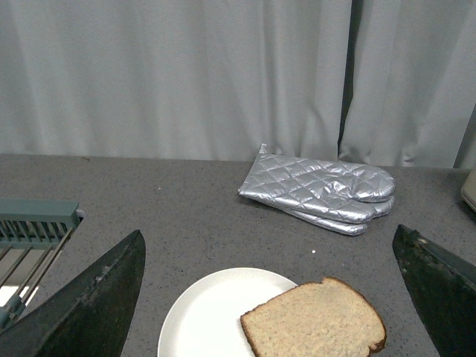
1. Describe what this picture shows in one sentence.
A slice of bread lies partly on a white plate on a dark grey table, with a folded silvery quilted item and a teal rack behind it, in front of a pale curtain.
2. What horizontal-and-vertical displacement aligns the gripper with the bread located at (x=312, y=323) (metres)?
Move 0.071 m to the right and 0.226 m down.
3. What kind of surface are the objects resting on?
A dark grey tabletop
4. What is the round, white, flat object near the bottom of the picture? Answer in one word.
Plate
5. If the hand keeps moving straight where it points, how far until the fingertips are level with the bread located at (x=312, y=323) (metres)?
Looks like 0.122 m.
